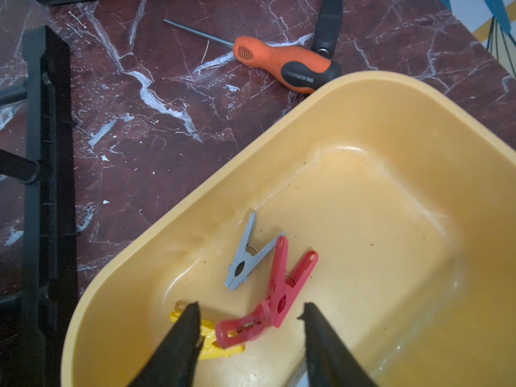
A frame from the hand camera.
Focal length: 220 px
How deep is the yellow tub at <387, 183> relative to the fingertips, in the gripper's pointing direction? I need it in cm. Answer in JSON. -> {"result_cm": 9.5}
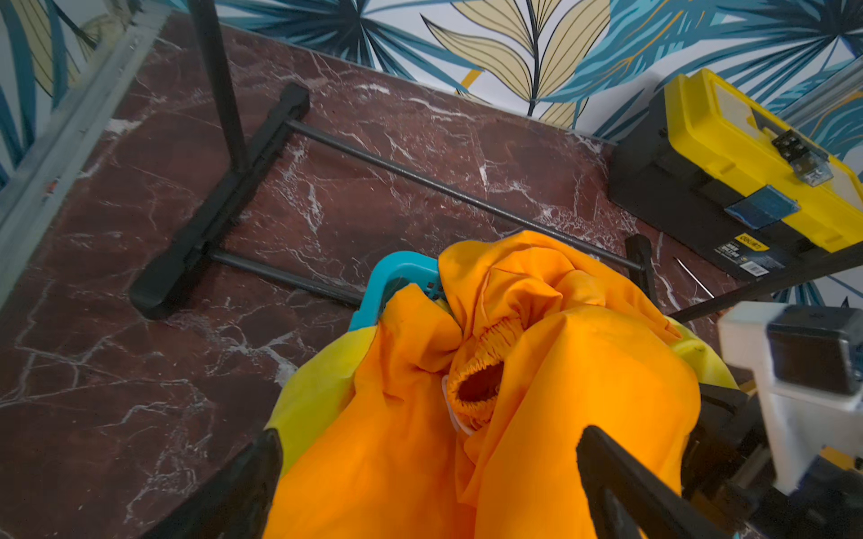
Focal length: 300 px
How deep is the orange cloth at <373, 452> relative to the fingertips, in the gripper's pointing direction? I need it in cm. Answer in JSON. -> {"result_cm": 5.7}
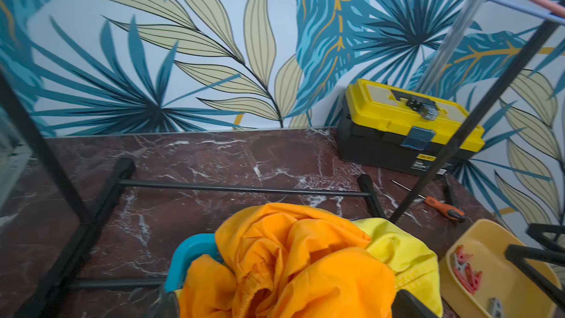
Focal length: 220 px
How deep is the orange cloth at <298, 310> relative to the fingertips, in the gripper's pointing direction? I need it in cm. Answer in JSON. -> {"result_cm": 7.8}
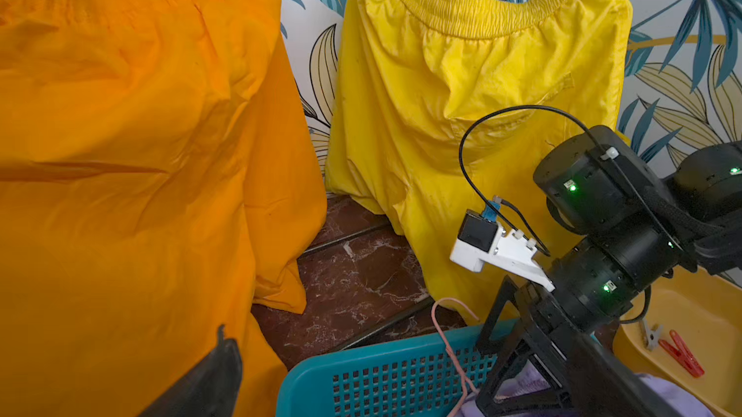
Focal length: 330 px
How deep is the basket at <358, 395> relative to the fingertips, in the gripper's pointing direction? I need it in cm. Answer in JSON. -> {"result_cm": 15.0}
